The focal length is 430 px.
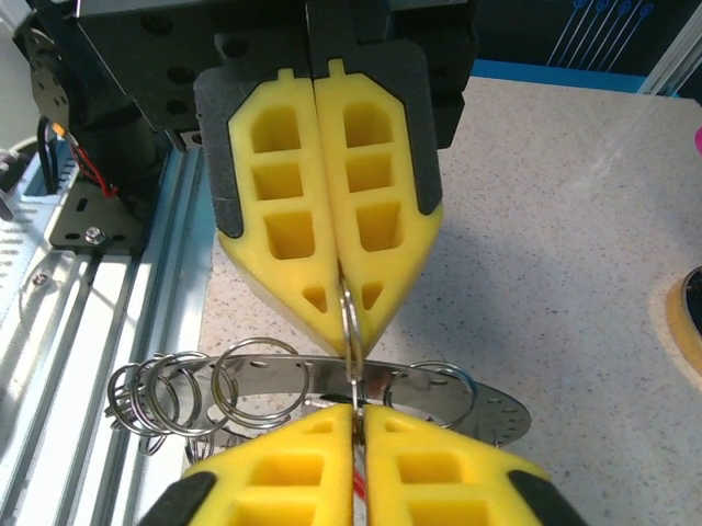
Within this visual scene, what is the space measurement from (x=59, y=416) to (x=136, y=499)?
73 millimetres

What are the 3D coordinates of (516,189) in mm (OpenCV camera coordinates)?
(180, -87, 473)

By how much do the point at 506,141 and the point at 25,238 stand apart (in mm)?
506

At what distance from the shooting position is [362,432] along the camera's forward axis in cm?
8.3

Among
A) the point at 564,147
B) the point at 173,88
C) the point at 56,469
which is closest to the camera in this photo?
the point at 173,88

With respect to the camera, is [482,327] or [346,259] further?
[482,327]

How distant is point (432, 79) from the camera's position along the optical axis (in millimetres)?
134

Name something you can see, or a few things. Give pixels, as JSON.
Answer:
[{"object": "flat grey ring", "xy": [483, 407]}, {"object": "key", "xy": [358, 484]}]

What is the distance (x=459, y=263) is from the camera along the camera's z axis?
39.5cm

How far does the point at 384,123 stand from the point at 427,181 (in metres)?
0.017

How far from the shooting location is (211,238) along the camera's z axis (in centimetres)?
37.3

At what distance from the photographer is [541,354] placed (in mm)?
349

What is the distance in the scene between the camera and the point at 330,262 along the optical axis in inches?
3.74

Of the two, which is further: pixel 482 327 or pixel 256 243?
pixel 482 327

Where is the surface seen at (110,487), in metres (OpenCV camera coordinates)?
(-0.143, 0.130, 0.251)

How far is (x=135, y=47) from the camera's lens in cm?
10.4

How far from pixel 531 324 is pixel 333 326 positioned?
314 mm

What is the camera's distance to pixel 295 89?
97mm
